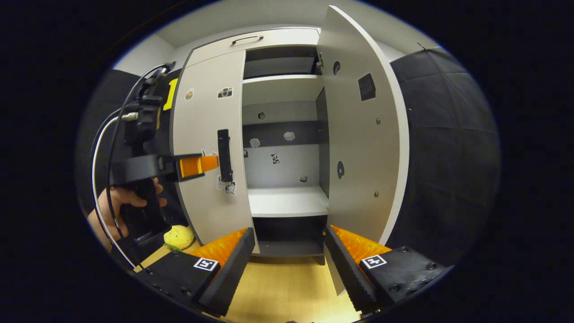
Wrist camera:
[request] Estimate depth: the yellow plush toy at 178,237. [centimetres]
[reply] The depth is 43.4 centimetres.
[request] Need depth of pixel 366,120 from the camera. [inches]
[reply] About 6.3 inches.
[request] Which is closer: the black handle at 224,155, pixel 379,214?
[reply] Pixel 379,214 is the nearer one.
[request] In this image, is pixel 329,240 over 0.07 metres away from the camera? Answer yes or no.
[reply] yes
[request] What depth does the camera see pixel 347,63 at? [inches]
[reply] It's 6.5 inches away.
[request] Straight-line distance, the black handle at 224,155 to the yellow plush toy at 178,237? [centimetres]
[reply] Around 56.0 centimetres, point to point.
